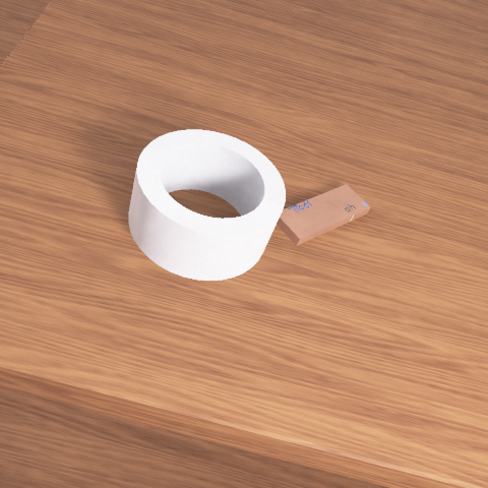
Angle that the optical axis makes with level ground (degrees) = 46
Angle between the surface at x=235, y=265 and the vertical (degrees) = 0
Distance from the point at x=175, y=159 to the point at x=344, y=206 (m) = 0.15
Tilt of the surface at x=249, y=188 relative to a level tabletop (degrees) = 90
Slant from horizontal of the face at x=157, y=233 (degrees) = 90
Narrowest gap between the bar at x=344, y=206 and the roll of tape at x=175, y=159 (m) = 0.01
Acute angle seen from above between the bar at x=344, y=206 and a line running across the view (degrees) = 38
